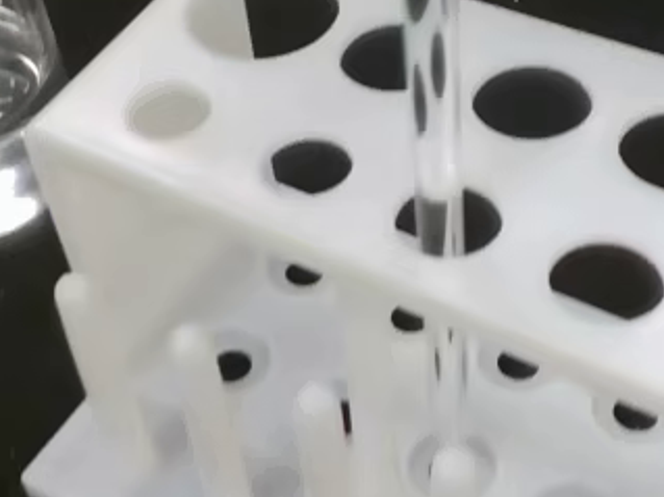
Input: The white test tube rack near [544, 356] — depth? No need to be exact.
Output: ~0.20 m
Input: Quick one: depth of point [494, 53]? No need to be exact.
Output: ~0.24 m
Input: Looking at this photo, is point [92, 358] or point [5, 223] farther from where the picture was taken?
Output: point [5, 223]
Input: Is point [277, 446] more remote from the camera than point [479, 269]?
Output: yes
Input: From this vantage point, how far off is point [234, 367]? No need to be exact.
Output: ~0.31 m
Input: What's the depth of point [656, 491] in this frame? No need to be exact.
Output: ~0.27 m
